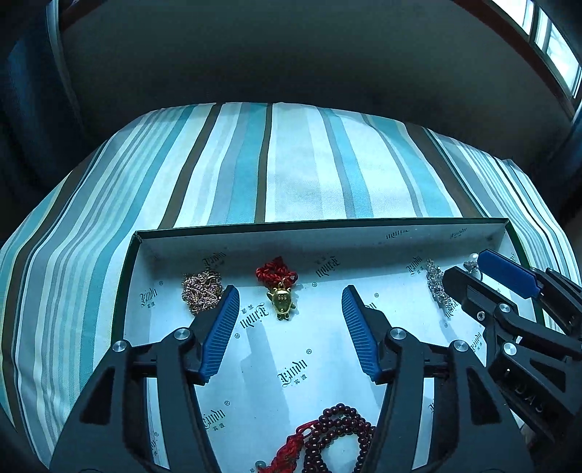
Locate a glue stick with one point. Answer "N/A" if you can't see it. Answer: N/A
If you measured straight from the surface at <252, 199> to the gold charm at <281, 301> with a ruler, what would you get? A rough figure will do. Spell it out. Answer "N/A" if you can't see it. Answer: ten centimetres
